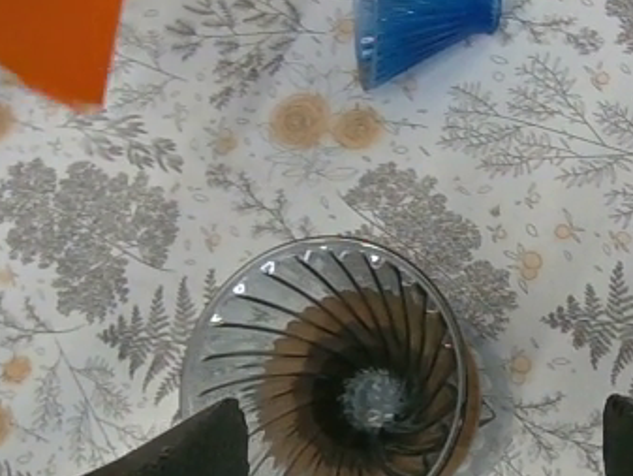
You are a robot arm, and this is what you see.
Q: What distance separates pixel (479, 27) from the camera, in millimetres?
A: 442
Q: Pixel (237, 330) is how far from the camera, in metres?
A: 0.294
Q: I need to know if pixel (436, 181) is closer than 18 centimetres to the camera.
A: no
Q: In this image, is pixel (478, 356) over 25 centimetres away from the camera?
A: yes
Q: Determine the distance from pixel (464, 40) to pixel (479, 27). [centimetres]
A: 2.6
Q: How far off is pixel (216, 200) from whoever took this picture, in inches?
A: 19.7
